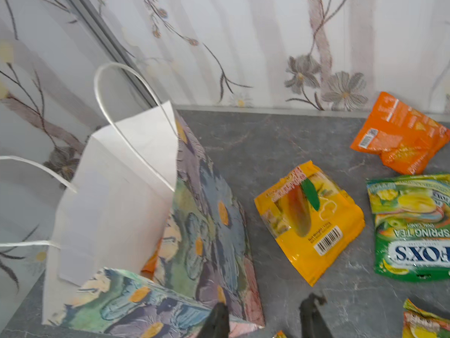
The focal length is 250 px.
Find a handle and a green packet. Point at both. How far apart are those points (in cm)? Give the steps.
Handle: at (149, 166), depth: about 35.0 cm
Green packet: at (423, 244), depth: about 37.2 cm
Offset in the image plane: about 40.7 cm
Depth offset = 37.2 - 35.0 = 2.2 cm
Total distance = sqrt(offset in the image plane^2 + depth offset^2) = sqrt(40.7^2 + 2.2^2) = 40.8 cm
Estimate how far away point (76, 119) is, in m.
0.633
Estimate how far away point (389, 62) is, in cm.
49.9
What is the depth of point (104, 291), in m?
0.208
